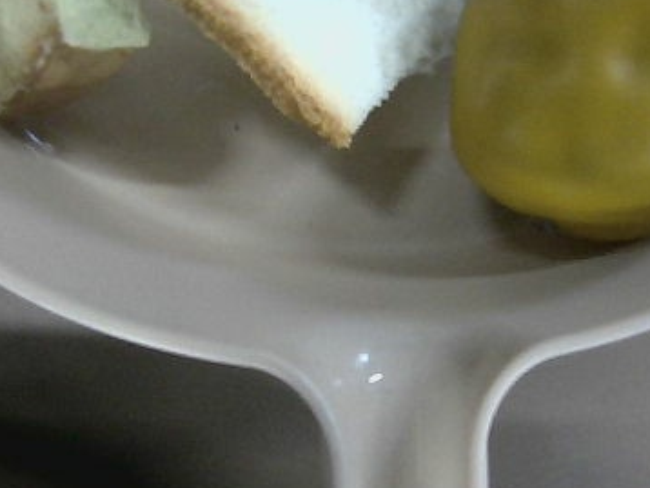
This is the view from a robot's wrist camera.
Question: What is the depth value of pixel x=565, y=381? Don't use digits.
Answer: twenty-three centimetres

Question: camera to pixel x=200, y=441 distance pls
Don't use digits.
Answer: twenty-three centimetres

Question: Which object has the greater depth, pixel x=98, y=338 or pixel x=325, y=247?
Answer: pixel x=98, y=338

